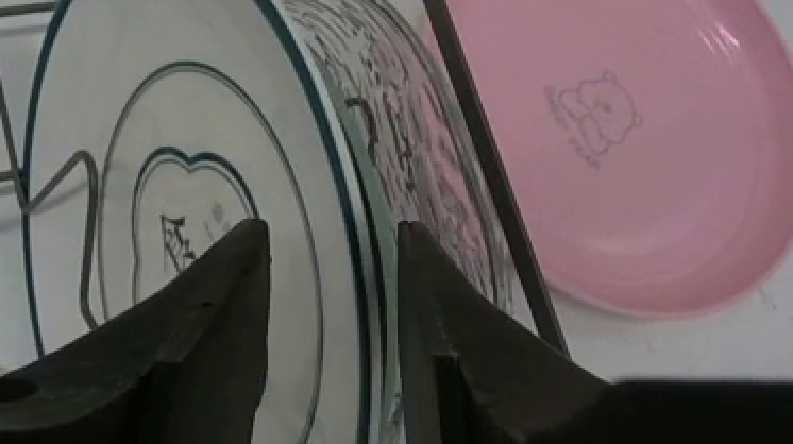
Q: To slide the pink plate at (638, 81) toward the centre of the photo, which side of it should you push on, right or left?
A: right
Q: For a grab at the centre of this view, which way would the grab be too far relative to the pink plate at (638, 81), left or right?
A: left
